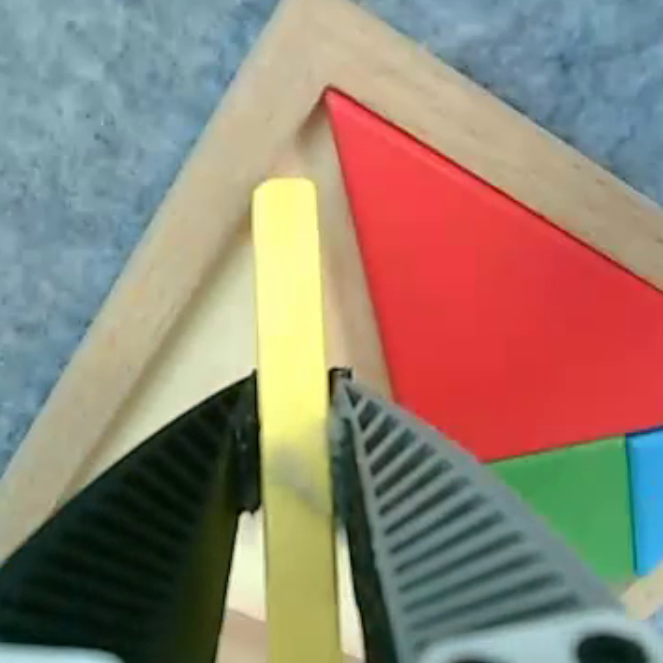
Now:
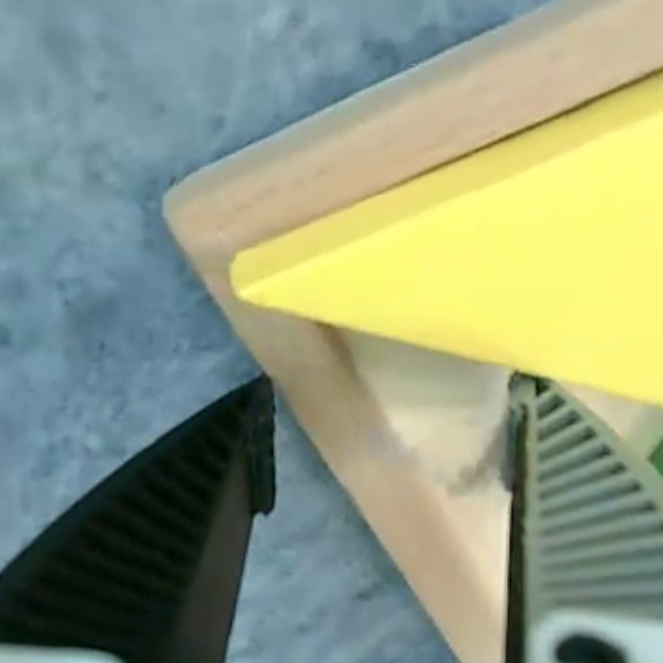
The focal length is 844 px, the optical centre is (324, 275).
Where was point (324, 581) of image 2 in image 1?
out of view
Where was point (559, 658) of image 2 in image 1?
on the gripper
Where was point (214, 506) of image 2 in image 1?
on the gripper
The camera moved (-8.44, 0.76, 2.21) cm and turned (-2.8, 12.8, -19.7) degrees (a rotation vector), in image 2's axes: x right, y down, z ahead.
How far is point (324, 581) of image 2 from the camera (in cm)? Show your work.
In image 1: out of view, so can't triangulate
Depth by eye ≈ 15.6 cm
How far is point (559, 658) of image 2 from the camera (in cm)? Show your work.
In image 1: it moves with the camera, so can't triangulate
Depth by eye ≈ 7.5 cm
